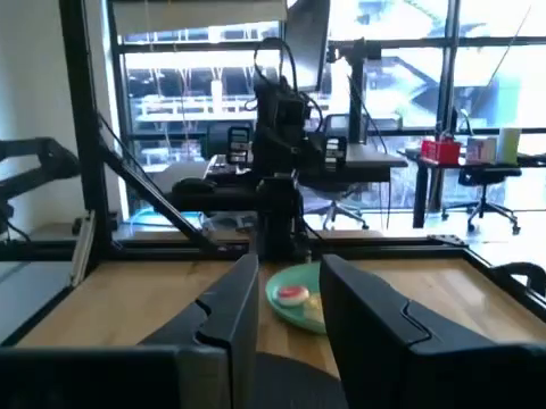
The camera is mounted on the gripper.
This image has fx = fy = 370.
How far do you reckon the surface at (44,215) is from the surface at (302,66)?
approximately 2.66 meters

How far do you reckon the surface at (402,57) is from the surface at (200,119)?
approximately 1.75 meters

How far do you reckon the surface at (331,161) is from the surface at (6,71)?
approximately 3.14 meters

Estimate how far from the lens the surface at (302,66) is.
approximately 1.15 meters

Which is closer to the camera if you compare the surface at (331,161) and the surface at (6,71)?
the surface at (331,161)

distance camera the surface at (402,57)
approximately 3.04 meters

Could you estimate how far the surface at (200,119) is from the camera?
approximately 3.15 meters

